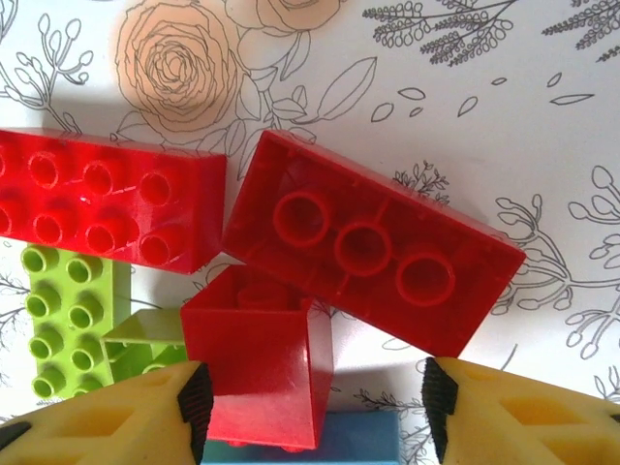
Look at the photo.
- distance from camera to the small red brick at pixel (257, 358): 0.09 m.
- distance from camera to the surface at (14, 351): 0.15 m.
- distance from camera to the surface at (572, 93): 0.09 m.
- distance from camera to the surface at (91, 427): 0.07 m.
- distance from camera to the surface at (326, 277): 0.09 m.
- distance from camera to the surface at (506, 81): 0.09 m.
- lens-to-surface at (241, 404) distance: 0.09 m.
